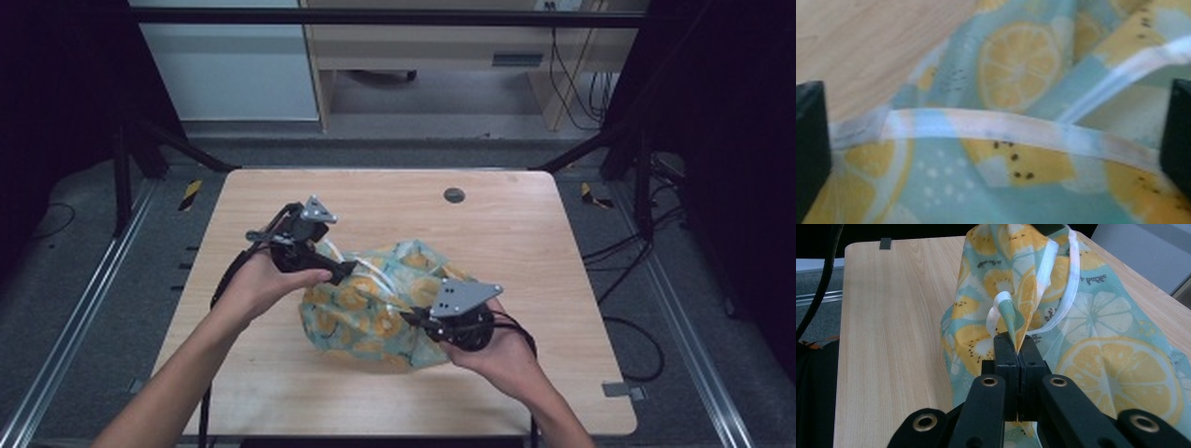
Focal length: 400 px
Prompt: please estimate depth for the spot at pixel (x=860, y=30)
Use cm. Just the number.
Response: 28.7

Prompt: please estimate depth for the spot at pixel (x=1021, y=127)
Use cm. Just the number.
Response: 9.7

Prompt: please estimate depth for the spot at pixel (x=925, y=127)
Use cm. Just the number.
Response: 9.7

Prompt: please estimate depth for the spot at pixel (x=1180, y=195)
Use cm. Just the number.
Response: 9.7

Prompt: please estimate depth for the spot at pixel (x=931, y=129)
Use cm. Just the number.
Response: 9.6

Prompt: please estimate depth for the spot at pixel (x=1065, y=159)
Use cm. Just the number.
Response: 9.6

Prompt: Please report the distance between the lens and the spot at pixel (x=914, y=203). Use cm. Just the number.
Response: 9.3

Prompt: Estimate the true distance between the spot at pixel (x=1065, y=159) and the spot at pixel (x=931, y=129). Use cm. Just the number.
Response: 3.2

